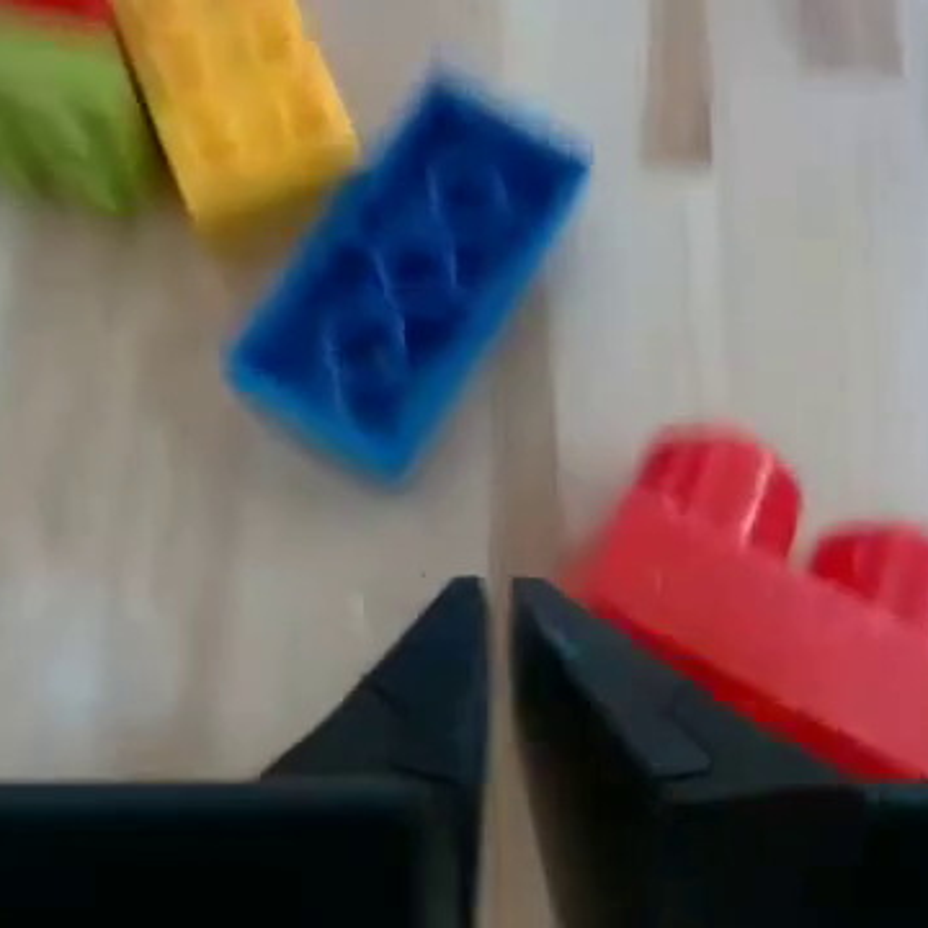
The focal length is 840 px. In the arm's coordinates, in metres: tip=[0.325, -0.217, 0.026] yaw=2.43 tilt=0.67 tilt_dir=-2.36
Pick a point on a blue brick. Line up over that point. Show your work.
Blue brick: at (377, 326)
Going straight down, the gripper lands at: (479, 647)
Offset right in the picture: about -0.017 m
Offset up in the picture: about 0.047 m
Picture right, in the arm's axes = (cos(yaw), sin(yaw)) = (cos(2.43), sin(2.43)) = (-0.757, 0.653)
Picture up, in the arm's axes = (-sin(yaw), cos(yaw)) = (-0.653, -0.757)
Move = offset right * picture right + offset up * picture up = -0.017 * (-0.757, 0.653) + 0.047 * (-0.653, -0.757) = (-0.018, -0.047) m
Target = tip + move = (0.325, -0.217) + (-0.018, -0.047) = (0.307, -0.264) m
Distance to move = sqrt((-0.018)^2 + (-0.047)^2) = 0.050 m
Lined up before the move (within 0.02 m)? 0.050 >= 0.02, so no
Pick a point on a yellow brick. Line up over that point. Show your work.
Yellow brick: at (246, 104)
Going straight down, the gripper lands at: (479, 647)
Offset right in the picture: about -0.040 m
Offset up in the picture: about 0.087 m
Picture right, in the arm's axes = (cos(yaw), sin(yaw)) = (cos(2.43), sin(2.43)) = (-0.757, 0.653)
Picture up, in the arm's axes = (-sin(yaw), cos(yaw)) = (-0.653, -0.757)
Move = offset right * picture right + offset up * picture up = -0.040 * (-0.757, 0.653) + 0.087 * (-0.653, -0.757) = (-0.027, -0.092) m
Target = tip + move = (0.325, -0.217) + (-0.027, -0.092) = (0.298, -0.309) m
Distance to move = sqrt((-0.027)^2 + (-0.092)^2) = 0.096 m
Lined up before the move (within 0.02 m)? 0.096 >= 0.02, so no
